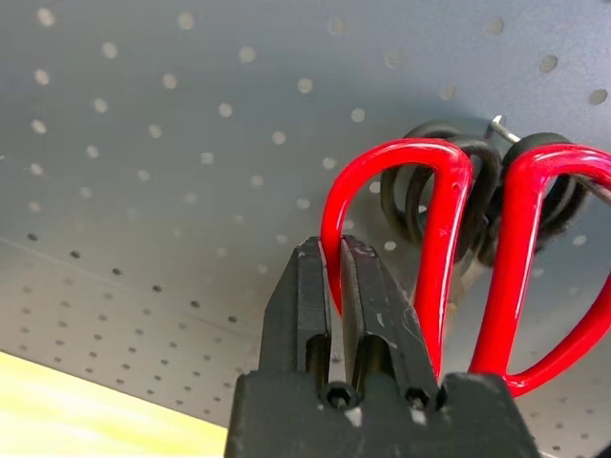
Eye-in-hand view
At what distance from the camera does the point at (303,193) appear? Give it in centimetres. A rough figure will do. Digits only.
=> 17
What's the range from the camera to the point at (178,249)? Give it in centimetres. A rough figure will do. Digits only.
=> 20
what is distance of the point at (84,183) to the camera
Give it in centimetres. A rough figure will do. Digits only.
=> 18
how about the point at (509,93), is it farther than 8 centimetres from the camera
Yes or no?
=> yes
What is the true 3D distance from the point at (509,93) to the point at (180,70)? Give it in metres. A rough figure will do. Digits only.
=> 0.13
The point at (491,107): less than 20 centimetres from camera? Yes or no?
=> yes
